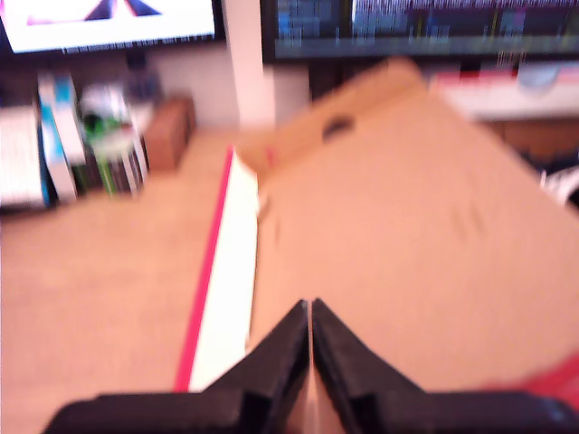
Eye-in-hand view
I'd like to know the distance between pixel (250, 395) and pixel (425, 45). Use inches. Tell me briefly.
Measured in 3D, the distance from pixel (250, 395) to pixel (425, 45) is 18.6 in.
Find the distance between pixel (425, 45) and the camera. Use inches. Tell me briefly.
The range from the camera to pixel (425, 45) is 17.7 in.
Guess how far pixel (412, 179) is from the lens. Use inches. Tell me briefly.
In this image, the depth of pixel (412, 179) is roughly 11.2 in.
